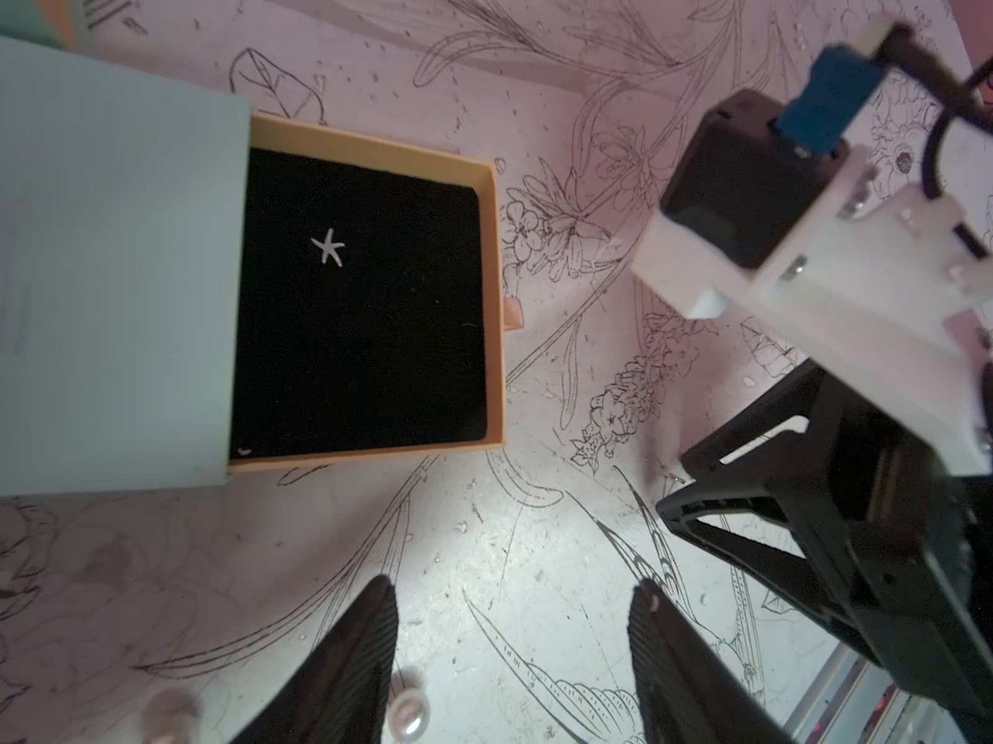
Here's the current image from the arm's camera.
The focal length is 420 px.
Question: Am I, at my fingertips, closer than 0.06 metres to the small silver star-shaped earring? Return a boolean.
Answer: False

